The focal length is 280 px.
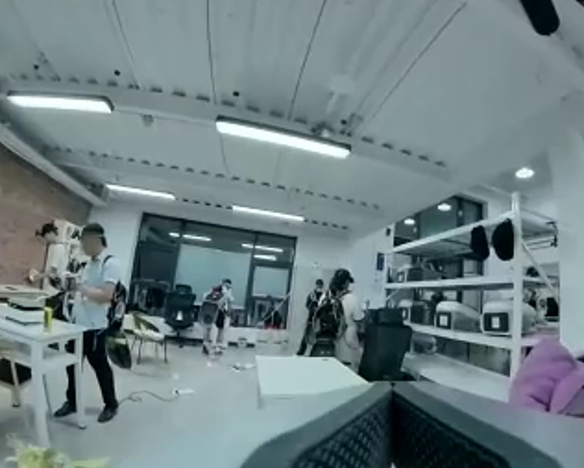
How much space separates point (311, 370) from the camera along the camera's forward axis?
5.731 ft

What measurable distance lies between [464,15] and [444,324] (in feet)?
7.607

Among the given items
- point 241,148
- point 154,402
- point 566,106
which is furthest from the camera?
point 241,148

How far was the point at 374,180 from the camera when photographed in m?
3.927

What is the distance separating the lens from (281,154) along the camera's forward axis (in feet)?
12.112

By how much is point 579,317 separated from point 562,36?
6.465 feet

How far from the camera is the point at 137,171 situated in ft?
15.094

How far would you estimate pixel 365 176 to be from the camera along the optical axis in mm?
3892

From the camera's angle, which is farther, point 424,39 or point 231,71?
point 231,71

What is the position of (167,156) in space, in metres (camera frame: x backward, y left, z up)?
(-4.252, 1.897, 1.144)

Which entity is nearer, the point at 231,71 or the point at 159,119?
the point at 231,71

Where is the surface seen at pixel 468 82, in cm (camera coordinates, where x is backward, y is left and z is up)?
(-173.7, -128.5, 123.6)

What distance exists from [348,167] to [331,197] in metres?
1.252

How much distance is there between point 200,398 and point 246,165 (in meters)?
3.081

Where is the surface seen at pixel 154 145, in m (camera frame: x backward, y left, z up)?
(-3.932, 1.964, 1.220)

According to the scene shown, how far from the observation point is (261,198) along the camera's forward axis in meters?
5.117

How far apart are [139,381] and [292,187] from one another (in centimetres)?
354.0

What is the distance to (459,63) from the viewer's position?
1.615 meters

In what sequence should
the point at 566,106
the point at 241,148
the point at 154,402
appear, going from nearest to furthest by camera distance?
1. the point at 566,106
2. the point at 154,402
3. the point at 241,148

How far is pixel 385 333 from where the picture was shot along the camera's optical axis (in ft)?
8.018

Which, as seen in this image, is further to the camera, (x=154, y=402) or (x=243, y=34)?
(x=154, y=402)

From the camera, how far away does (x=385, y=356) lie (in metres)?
2.340

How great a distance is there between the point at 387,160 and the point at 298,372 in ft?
7.924
